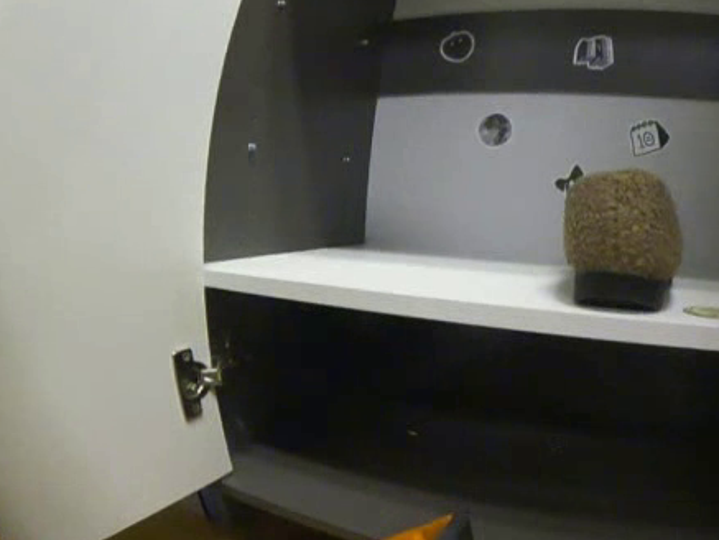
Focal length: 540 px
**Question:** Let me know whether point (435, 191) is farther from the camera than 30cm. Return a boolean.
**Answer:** True

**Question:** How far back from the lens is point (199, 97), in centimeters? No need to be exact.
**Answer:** ~40cm

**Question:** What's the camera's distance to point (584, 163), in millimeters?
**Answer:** ~492mm

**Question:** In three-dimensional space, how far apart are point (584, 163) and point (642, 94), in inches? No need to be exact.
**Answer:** ~4in

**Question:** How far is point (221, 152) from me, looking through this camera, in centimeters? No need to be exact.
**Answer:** ~44cm

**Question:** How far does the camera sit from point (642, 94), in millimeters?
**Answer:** ~452mm

